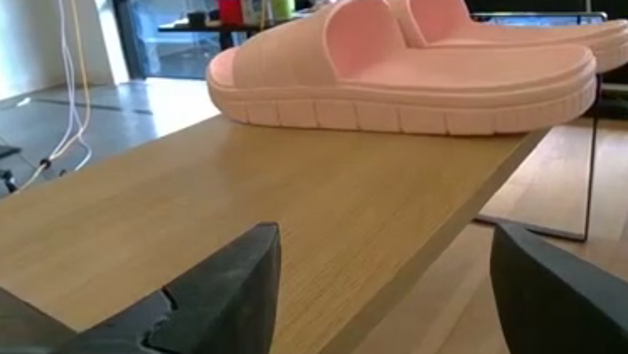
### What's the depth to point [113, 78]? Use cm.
approximately 521.1 cm

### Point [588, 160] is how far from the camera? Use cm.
approximately 57.9 cm

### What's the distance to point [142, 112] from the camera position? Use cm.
approximately 440.3 cm

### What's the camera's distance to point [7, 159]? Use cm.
approximately 386.4 cm

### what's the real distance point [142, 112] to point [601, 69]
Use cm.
approximately 437.6 cm

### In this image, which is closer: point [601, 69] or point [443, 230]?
point [443, 230]

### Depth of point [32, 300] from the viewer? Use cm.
approximately 18.3 cm

